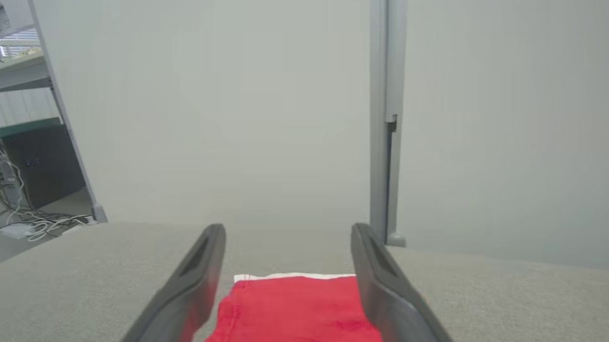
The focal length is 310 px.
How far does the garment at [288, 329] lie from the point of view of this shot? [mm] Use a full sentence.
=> As far as I can tell, the garment at [288, 329] is 221 mm from the camera.
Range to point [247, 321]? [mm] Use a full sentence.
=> From where the picture was taken, point [247, 321] is about 236 mm away.
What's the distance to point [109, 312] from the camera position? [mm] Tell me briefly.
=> Point [109, 312] sits 300 mm from the camera.
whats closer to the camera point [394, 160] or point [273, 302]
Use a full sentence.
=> In the depth comparison of point [394, 160] and point [273, 302], the closer one is point [273, 302].
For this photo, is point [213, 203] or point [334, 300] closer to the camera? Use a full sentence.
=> Between point [213, 203] and point [334, 300], the one closer to the camera is point [334, 300].
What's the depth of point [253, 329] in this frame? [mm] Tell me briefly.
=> From the lens, point [253, 329] is about 227 mm away.
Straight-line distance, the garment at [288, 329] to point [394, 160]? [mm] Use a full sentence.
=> Going straight from the garment at [288, 329] to point [394, 160] covers 512 mm.
